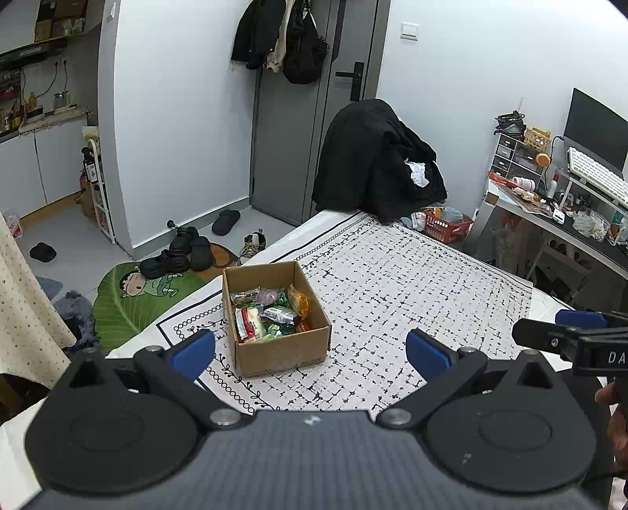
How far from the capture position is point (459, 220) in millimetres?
942

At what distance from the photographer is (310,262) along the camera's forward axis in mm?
734

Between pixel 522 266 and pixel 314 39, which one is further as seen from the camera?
pixel 314 39

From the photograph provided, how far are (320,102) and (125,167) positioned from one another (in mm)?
1021

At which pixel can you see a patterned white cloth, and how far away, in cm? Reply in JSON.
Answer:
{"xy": [393, 298], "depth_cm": 64.6}

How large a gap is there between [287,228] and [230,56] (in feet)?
3.554

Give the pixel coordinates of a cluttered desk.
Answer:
(561, 212)

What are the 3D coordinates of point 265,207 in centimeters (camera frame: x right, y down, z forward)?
(-30.4, -35.7, 188.9)

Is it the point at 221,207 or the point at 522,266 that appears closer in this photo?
the point at 522,266

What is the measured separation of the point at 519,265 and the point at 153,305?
1540 mm

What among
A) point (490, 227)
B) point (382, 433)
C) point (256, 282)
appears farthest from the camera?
point (490, 227)

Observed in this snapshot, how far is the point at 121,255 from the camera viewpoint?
4.389 feet

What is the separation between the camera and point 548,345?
0.129m

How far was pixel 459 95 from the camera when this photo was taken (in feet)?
3.202

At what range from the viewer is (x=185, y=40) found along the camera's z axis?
0.994 metres

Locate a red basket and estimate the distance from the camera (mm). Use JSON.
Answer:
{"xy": [448, 226], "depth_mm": 869}

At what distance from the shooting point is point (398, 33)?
3.205 ft

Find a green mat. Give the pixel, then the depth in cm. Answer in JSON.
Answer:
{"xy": [134, 294], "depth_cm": 113.0}

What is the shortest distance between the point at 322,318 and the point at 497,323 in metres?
0.450

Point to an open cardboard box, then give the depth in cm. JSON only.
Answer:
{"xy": [275, 353], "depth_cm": 43.0}

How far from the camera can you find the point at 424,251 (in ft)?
2.691

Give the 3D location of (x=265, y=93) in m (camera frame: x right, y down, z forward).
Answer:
(-0.274, -0.994, 1.516)
